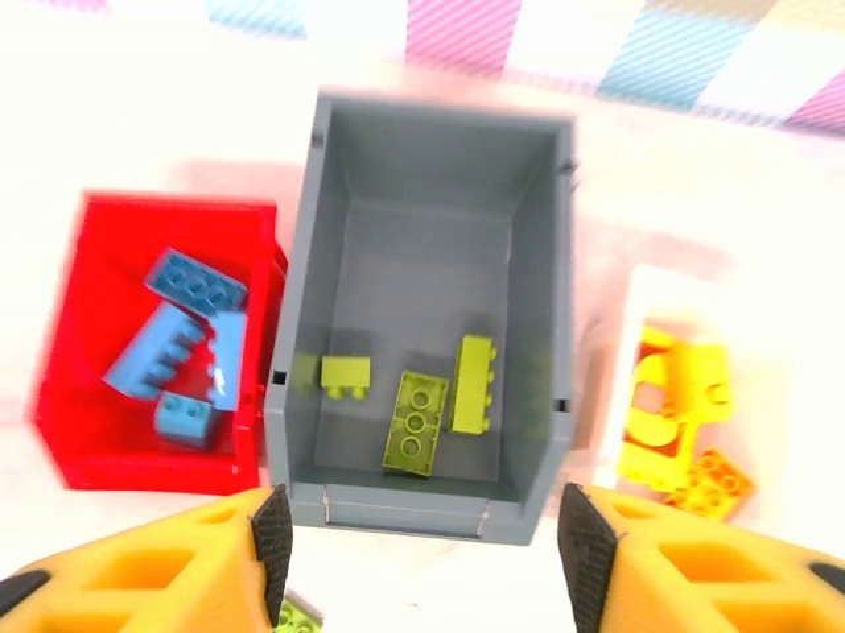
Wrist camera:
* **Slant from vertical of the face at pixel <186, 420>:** 80 degrees
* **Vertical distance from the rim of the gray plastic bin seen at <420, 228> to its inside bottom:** 113 mm
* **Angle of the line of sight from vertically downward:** 16 degrees
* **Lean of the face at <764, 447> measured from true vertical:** 4 degrees
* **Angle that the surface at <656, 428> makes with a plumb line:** 84 degrees
